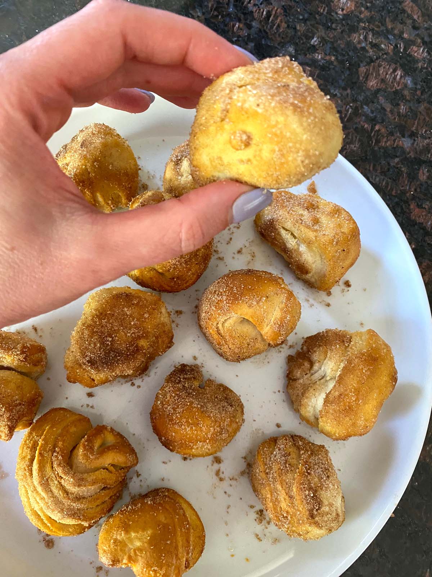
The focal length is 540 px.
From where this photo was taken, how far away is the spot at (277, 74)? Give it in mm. 189 mm
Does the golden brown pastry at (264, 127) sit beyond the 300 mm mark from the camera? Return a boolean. false
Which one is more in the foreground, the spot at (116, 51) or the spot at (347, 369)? the spot at (116, 51)
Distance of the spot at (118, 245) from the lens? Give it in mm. 190 mm
